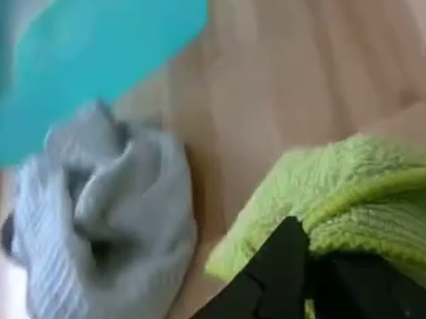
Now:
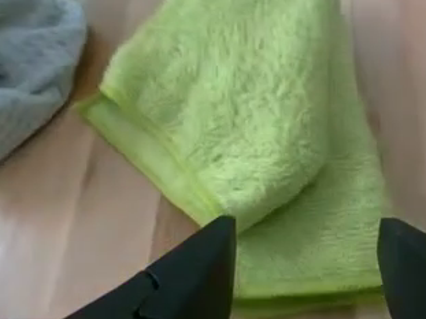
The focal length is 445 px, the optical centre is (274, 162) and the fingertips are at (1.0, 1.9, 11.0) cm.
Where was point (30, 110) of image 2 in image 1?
[172, 269]
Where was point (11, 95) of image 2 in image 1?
[152, 266]
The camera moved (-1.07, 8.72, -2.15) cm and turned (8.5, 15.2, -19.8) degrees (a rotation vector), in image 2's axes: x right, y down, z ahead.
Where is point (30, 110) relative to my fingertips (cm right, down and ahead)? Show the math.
In image 1: (172, 269)
Lens distortion: small
With the camera's turn undone = (172, 269) rotated by (-8.5, -15.2, 19.8) degrees = (-19, 287)
Shift in y = 287 - 110 = 177 px
Pixels from centre = 287 - 162 = 125 px
Depth = (focal length · move down - pixels from centre · move ahead) / shift = (445 · 8.72 - 125 · (-2.15)) / 177 = (3880.4 - (-268.75)) / 177 = 4149.15 / 177 = 23.4 cm
Right of the camera = (x - centre x) · depth / focal length = (30 - 274) · 23.4 / 445 = -12.8 cm
Down from the camera = (y - centre y) · depth / focal length = (110 - 162) · 23.4 / 445 = -2.7 cm
Offset = (right, down, depth) - fingertips = (-12.8, -2.7, 23.4) - (1.0, 1.9, 11.0) = (-13.8, -4.6, 12.4) cm
Would closing now pinch that exact spot? no
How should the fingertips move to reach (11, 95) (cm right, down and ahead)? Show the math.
In image 1: (152, 266)
Lens distortion: small
With the camera's turn undone = (152, 266) rotated by (-8.5, -15.2, 19.8) degrees = (-43, 277)
Shift in y = 277 - 95 = 182 px
Pixels from centre = 277 - 162 = 115 px
Depth = (focal length · move down - pixels from centre · move ahead) / shift = (445 · 8.72 - 115 · (-2.15)) / 182 = (3880.4 - (-247.25)) / 182 = 4127.65 / 182 = 22.7 cm
Right of the camera = (x - centre x) · depth / focal length = (11 - 274) · 22.7 / 445 = -13.4 cm
Down from the camera = (y - centre y) · depth / focal length = (95 - 162) · 22.7 / 445 = -3.4 cm
Offset = (right, down, depth) - fingertips = (-13.4, -3.4, 22.7) - (1.0, 1.9, 11.0) = (-14.4, -5.3, 11.7) cm
Would closing now pinch that exact spot? no
